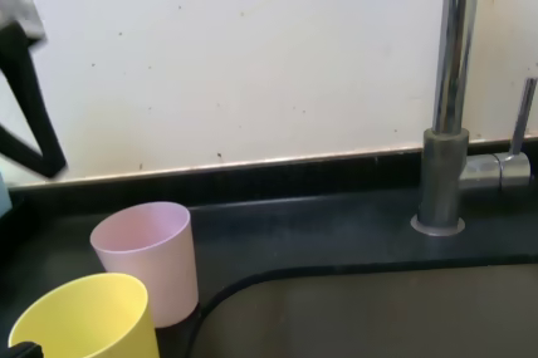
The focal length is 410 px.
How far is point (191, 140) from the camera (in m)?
0.49
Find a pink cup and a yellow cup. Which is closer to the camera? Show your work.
Pink cup: pixel (130, 234), depth ~ 34.1 cm
Yellow cup: pixel (88, 322), depth ~ 26.8 cm
Depths: 26.8 < 34.1
Closer to the camera: yellow cup
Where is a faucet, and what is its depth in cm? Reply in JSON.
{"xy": [454, 173], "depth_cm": 37.0}
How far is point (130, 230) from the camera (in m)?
0.34
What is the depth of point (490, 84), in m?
0.44
